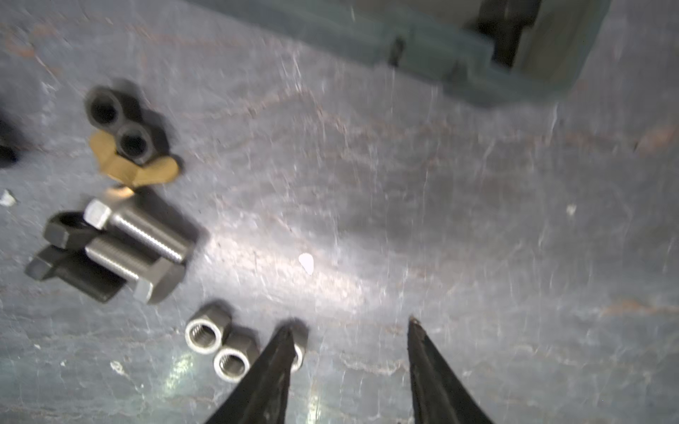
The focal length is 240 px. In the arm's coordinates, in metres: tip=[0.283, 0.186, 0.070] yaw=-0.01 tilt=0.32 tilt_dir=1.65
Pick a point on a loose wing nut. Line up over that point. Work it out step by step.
Loose wing nut: at (136, 168)
Going straight down, the gripper lands at: (354, 275)
Error right in the picture ≈ -0.125 m
Error up in the picture ≈ 0.064 m
Picture right, in the arm's axes = (cos(yaw), sin(yaw)) = (cos(-0.01), sin(-0.01)) = (1.000, -0.010)
Picture up, in the arm's axes = (-sin(yaw), cos(yaw)) = (0.010, 1.000)
Move = error right × picture right + error up × picture up = -0.125 × (1.000, -0.010) + 0.064 × (0.010, 1.000) = (-0.124, 0.065) m
Target = tip + move = (0.283, 0.186) + (-0.124, 0.065) = (0.159, 0.251) m
Length of the move = √((-0.124)² + 0.065²) = 0.140 m
Lined up before the move (within 0.02 m)? 0.140 ≥ 0.02, so no
